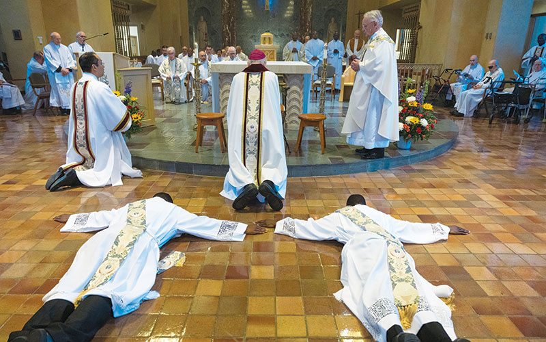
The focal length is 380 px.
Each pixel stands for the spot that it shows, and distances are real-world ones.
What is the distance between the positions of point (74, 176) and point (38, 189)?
429 millimetres

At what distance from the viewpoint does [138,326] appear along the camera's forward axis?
7.15ft

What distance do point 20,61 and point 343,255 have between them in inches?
484

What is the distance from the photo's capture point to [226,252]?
3008 mm

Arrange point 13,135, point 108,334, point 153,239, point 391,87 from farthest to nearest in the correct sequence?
1. point 13,135
2. point 391,87
3. point 153,239
4. point 108,334

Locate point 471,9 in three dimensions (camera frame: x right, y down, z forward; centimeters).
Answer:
(605, -489, 1157)

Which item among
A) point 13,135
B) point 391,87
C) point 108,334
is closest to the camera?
point 108,334

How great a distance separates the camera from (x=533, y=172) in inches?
204

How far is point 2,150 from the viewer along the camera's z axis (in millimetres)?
5957

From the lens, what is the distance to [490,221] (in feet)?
11.9

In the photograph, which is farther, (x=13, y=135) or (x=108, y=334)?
(x=13, y=135)

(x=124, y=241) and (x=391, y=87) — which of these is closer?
(x=124, y=241)

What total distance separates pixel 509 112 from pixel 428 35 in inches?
186

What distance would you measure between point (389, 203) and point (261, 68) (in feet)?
6.43

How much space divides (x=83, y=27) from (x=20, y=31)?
1.66 meters

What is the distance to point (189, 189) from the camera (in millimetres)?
4387

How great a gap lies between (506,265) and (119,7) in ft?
51.7

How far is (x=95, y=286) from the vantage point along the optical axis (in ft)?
6.93

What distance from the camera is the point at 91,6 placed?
12.1 metres

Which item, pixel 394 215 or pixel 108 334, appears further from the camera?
pixel 394 215

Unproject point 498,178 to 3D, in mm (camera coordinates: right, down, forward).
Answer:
(2890, 101, 4871)

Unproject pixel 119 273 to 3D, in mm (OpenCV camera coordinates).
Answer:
(-901, 600, 2236)

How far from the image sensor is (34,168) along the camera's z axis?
5078 millimetres
